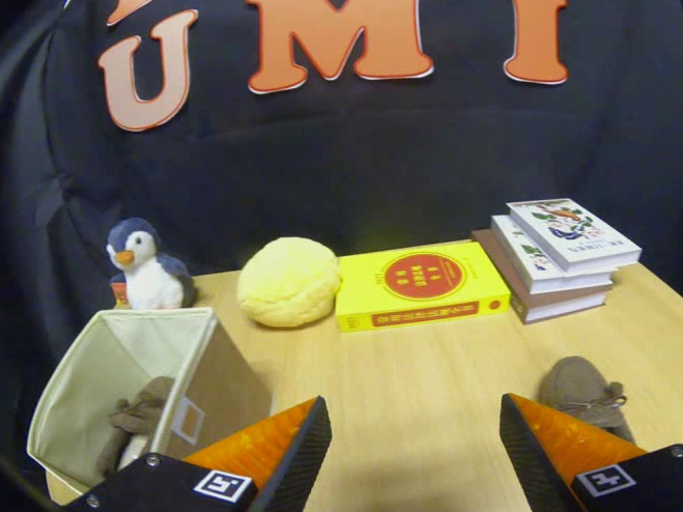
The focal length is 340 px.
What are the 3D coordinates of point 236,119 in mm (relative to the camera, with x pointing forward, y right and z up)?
(635, -231, 319)

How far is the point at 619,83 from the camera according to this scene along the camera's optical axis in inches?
19.51

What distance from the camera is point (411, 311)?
47.1 cm

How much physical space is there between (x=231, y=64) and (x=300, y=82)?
160mm

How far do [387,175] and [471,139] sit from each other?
197mm

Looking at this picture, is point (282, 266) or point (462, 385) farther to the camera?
point (282, 266)

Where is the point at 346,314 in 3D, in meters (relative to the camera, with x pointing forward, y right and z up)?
(0.477, 0.006, -0.095)

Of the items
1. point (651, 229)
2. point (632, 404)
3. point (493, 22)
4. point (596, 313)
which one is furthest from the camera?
point (651, 229)

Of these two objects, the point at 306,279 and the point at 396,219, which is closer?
the point at 306,279

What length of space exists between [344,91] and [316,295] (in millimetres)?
442

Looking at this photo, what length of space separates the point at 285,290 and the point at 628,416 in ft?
1.56

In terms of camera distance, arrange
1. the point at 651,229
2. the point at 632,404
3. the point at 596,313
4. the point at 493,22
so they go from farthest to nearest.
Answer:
the point at 651,229 > the point at 493,22 > the point at 596,313 > the point at 632,404

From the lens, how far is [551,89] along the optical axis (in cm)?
54.4

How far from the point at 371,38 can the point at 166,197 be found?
0.61 meters

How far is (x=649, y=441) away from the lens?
19.4 centimetres

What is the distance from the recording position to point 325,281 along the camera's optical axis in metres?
0.49

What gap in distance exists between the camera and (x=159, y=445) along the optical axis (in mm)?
177

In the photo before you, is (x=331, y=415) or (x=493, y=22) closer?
(x=331, y=415)

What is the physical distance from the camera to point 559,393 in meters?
0.26

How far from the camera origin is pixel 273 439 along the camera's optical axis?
0.343 feet

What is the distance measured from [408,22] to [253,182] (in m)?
0.49

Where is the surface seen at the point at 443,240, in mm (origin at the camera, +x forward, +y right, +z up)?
(752, 231, 40)

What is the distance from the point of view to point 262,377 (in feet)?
1.40
